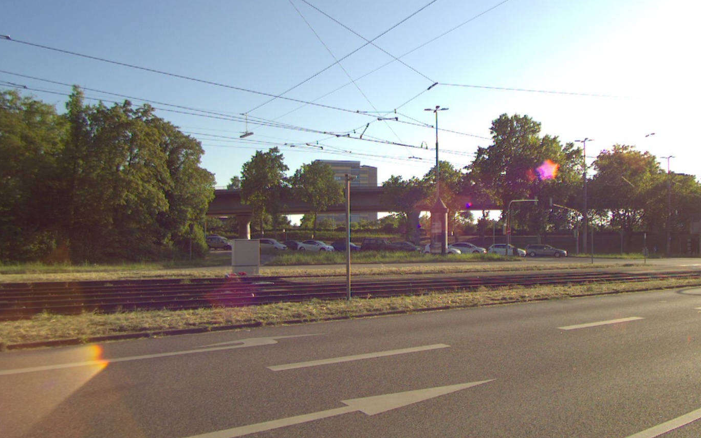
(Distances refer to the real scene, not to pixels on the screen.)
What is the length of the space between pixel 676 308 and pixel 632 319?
270 cm

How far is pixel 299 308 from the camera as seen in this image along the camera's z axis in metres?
10.4

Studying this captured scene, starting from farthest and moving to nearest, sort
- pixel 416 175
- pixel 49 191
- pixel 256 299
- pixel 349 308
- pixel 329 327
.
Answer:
pixel 416 175 → pixel 49 191 → pixel 256 299 → pixel 349 308 → pixel 329 327

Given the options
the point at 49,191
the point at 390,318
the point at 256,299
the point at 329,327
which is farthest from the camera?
the point at 49,191

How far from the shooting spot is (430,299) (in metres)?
12.4

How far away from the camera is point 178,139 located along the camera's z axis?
41985 mm

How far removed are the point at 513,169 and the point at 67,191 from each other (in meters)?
48.0

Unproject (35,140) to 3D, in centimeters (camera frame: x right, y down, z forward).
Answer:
(-2375, -561, 3922)

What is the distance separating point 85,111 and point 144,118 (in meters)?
3.92

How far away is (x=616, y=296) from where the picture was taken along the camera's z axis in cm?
1422

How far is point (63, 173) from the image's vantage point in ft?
116

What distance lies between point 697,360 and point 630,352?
78 centimetres

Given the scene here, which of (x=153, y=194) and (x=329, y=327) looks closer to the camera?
(x=329, y=327)

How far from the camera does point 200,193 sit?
4302 cm

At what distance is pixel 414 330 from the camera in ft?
28.0

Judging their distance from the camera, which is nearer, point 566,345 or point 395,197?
point 566,345

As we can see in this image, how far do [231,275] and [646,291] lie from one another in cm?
1537

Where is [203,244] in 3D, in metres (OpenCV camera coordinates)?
(-13.19, 2.24, 45.85)

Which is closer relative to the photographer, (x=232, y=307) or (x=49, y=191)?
(x=232, y=307)

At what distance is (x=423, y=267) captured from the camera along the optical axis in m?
27.0

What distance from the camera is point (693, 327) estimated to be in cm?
906

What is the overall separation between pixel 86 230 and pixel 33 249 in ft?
11.4

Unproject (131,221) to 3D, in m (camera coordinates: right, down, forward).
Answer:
(-18.36, 0.20, 43.13)
